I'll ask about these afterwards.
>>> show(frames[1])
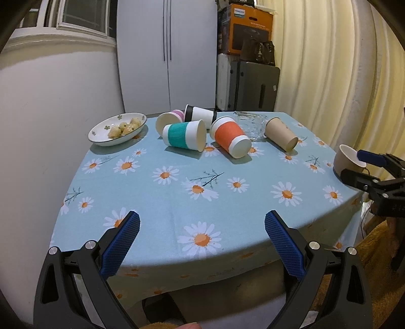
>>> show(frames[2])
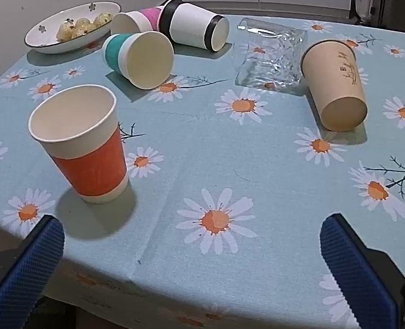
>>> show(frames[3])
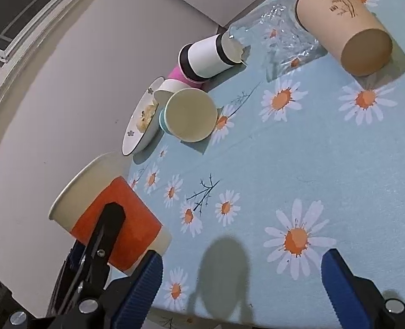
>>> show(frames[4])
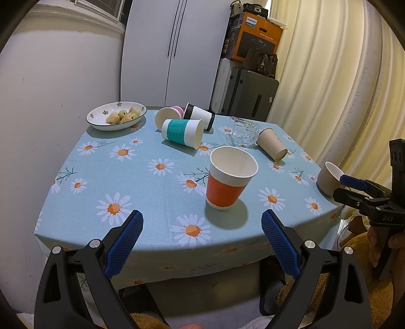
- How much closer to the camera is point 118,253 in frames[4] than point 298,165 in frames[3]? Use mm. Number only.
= 154
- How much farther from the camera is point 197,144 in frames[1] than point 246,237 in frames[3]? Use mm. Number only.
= 97
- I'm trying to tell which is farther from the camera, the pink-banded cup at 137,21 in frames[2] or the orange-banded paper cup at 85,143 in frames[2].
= pink-banded cup
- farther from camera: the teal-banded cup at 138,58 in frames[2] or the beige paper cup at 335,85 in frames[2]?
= teal-banded cup
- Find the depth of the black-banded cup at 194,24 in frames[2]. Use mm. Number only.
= 427
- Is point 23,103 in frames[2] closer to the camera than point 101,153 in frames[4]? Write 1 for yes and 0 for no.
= 0
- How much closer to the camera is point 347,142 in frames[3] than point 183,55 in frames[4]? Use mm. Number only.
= 1051
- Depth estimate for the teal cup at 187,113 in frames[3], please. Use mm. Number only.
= 358
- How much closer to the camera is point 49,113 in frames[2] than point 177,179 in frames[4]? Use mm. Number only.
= 50
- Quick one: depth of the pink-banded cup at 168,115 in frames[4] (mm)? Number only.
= 399
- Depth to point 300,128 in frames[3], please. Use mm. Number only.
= 238
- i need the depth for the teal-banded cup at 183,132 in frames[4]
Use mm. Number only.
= 352
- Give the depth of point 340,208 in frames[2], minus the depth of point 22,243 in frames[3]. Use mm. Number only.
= -376
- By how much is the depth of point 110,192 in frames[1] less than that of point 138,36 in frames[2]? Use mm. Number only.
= 90
